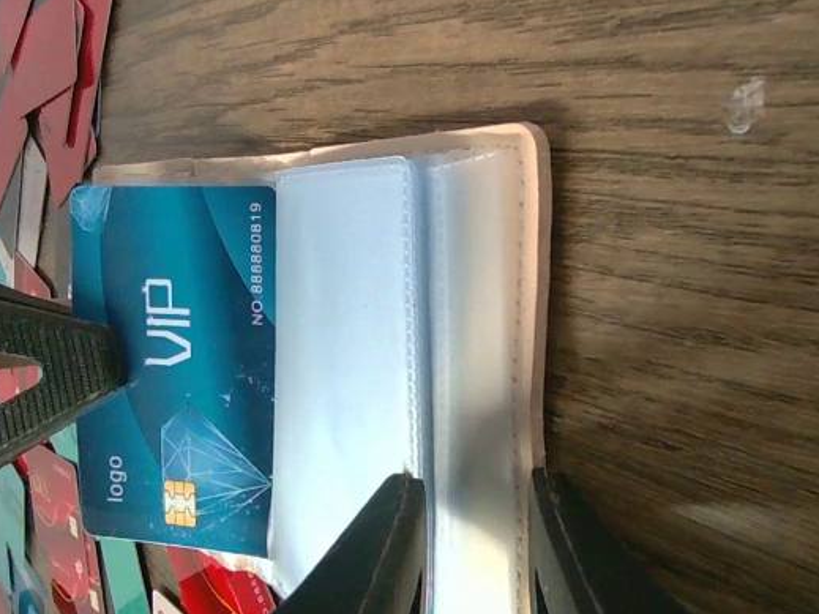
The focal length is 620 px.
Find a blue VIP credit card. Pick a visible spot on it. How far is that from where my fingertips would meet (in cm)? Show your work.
Where the fingertips would meet: pixel (475, 511), depth ≈ 9.5 cm
Blue VIP credit card: pixel (172, 261), depth ≈ 13.7 cm
Ahead = object depth - fingertip depth = 13.7 - 9.5 = 4.2 cm
Right of the fingertips ≈ -6.7 cm
Down from the fingertips ≈ -4.1 cm
Total distance = √(ahead² + right² + down²) = √(4.2² + (-6.7)² + (-4.1)²) = 8.9 cm
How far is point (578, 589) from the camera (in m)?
0.064
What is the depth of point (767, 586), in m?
0.077
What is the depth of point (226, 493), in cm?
14.0
